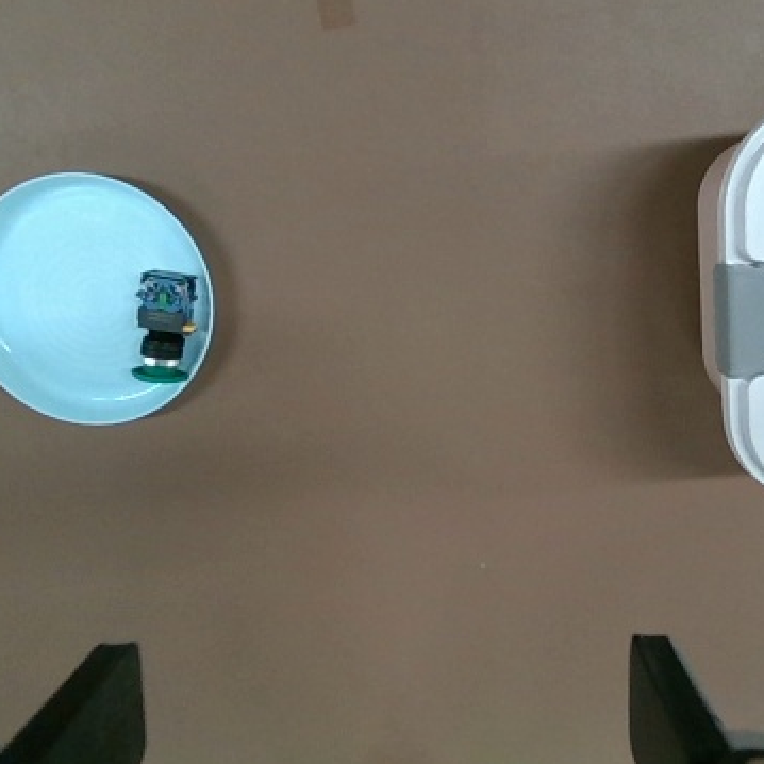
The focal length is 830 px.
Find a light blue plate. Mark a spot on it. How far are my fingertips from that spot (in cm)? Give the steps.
Where the fingertips would meet: at (391, 653), depth ~ 16.4 cm
Light blue plate: at (56, 258), depth ~ 60.4 cm
Forward = object depth - fingertip depth = 60.4 - 16.4 = 44.0 cm
Right of the fingertips ~ -27.4 cm
Down from the fingertips ~ -12.3 cm
Distance = sqrt(forward**2 + right**2 + down**2) = sqrt(44.0**2 + (-27.4)**2 + (-12.3)**2) = 53.3 cm
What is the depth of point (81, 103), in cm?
58.4
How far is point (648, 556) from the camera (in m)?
0.661
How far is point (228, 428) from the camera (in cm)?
63.7
